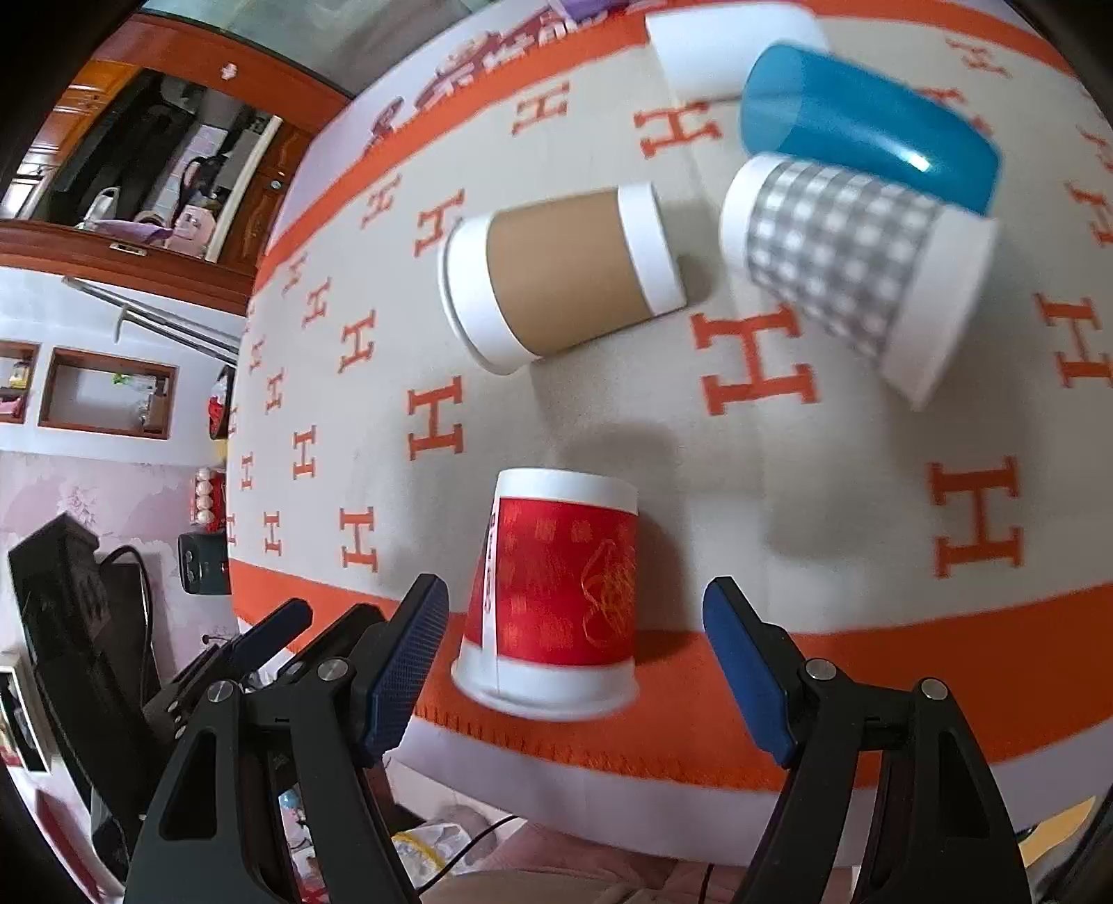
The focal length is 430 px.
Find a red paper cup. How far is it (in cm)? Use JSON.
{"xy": [547, 648], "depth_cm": 12.7}
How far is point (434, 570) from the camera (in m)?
0.236
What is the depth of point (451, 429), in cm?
23.5
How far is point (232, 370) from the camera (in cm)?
109.4
